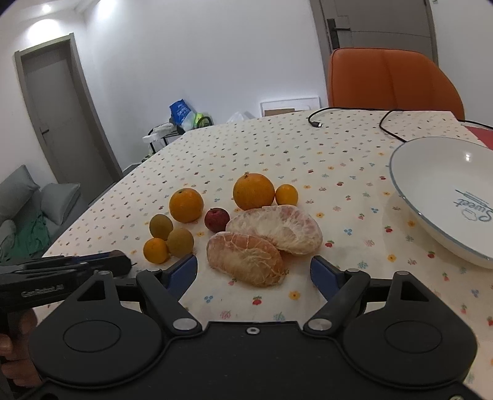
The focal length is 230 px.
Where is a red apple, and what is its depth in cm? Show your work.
Pixel: (216, 218)
Edges: (211, 230), (221, 208)
Apparent size = sqrt((221 - 211)^2 + (230 - 208)^2) = 24 px
Real size: about 2.4 cm
Depth = focal length * real size / apparent size = 230 * 2.4 / 24 = 23.0 cm
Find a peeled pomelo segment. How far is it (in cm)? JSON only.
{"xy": [286, 227], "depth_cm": 18.5}
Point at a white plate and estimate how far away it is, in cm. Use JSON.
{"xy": [442, 177], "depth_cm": 19.9}
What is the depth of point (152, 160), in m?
0.479
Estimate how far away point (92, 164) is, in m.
2.223
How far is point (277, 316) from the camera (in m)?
0.140
